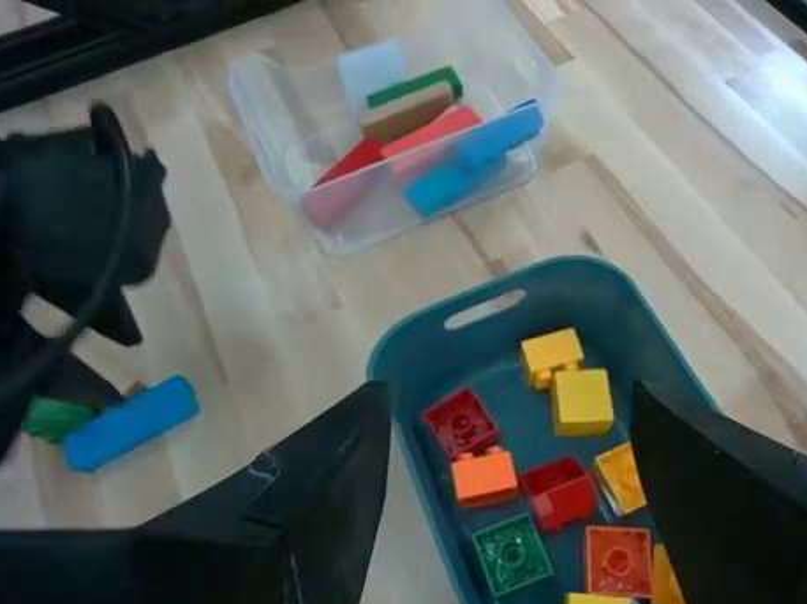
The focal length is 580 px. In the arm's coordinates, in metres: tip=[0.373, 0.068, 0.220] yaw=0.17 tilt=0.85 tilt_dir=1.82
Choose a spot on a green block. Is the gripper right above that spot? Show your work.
Green block: at (510, 543)
Spot straight below the gripper: (529, 538)
Error right in the image ≈ -0.011 m
Error up in the image ≈ -0.002 m
Image right, in the arm's axes = (cos(yaw), sin(yaw)) = (cos(0.17), sin(0.17)) = (0.986, 0.169)
Image up, in the arm's axes = (-sin(yaw), cos(yaw)) = (-0.169, 0.986)
Move = error right · image right + error up · image up = -0.011 · (0.986, 0.169) + (-0.002) · (-0.169, 0.986) = (-0.011, -0.004) m
Target = tip + move = (0.373, 0.068) + (-0.011, -0.004) = (0.362, 0.064) m
Length of the move = √((-0.011)² + (-0.004)²) = 0.012 m
Lined up (within 0.02 m)? 0.012 < 0.02, so yes
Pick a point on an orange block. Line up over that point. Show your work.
Orange block: at (485, 483)
Spot straight below the gripper: (529, 538)
Error right in the image ≈ -0.022 m
Error up in the image ≈ 0.026 m
Image right, in the arm's axes = (cos(yaw), sin(yaw)) = (cos(0.17), sin(0.17)) = (0.986, 0.169)
Image up, in the arm's axes = (-sin(yaw), cos(yaw)) = (-0.169, 0.986)
Move = error right · image right + error up · image up = -0.022 · (0.986, 0.169) + 0.026 · (-0.169, 0.986) = (-0.026, 0.022) m
Target = tip + move = (0.373, 0.068) + (-0.026, 0.022) = (0.347, 0.090) m
Length of the move = √((-0.026)² + 0.022²) = 0.034 m
Already lined up (within 0.02 m)? 0.034 ≥ 0.02, so no
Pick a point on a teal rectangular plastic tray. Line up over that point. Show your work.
Teal rectangular plastic tray: at (434, 358)
Spot straight below the gripper: (529, 538)
Error right in the image ≈ -0.048 m
Error up in the image ≈ 0.092 m
Image right, in the arm's axes = (cos(yaw), sin(yaw)) = (cos(0.17), sin(0.17)) = (0.986, 0.169)
Image up, in the arm's axes = (-sin(yaw), cos(yaw)) = (-0.169, 0.986)
Move = error right · image right + error up · image up = -0.048 · (0.986, 0.169) + 0.092 · (-0.169, 0.986) = (-0.063, 0.083) m
Target = tip + move = (0.373, 0.068) + (-0.063, 0.083) = (0.310, 0.151) m
Length of the move = √((-0.063)² + 0.083²) = 0.104 m
Already lined up (within 0.02 m)? 0.104 ≥ 0.02, so no
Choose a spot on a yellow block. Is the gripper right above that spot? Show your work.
Yellow block: at (580, 388)
Spot straight below the gripper: (529, 538)
Error right in the image ≈ 0.032 m
Error up in the image ≈ 0.078 m
Image right, in the arm's axes = (cos(yaw), sin(yaw)) = (cos(0.17), sin(0.17)) = (0.986, 0.169)
Image up, in the arm's axes = (-sin(yaw), cos(yaw)) = (-0.169, 0.986)
Move = error right · image right + error up · image up = 0.032 · (0.986, 0.169) + 0.078 · (-0.169, 0.986) = (0.018, 0.082) m
Target = tip + move = (0.373, 0.068) + (0.018, 0.082) = (0.391, 0.150) m
Length of the move = √(0.018² + 0.082²) = 0.084 m
Lined up (within 0.02 m)? 0.084 ≥ 0.02, so no
